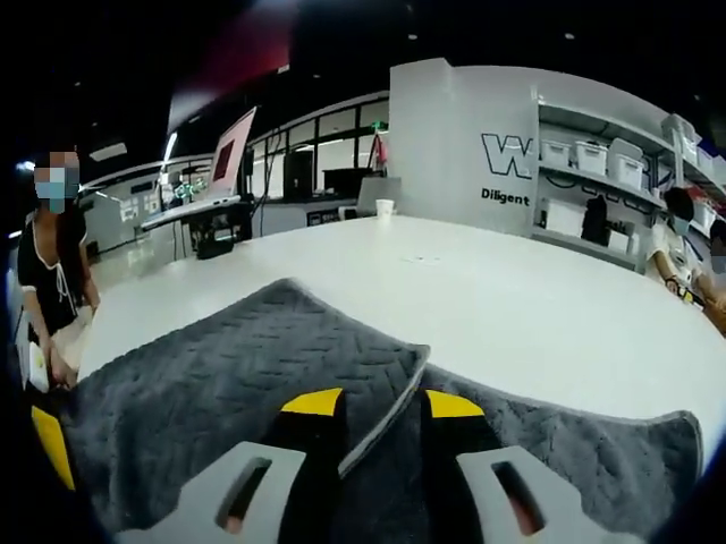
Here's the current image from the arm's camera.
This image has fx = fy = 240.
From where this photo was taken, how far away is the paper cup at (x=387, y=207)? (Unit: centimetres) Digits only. 90.8
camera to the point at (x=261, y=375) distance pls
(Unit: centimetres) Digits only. 15.4
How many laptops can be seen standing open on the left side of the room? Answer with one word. One
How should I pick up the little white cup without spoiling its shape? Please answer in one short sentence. Grip it gently around the sides so it doesn't get crushed.
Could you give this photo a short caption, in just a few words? Gripper jaws over grey fabric
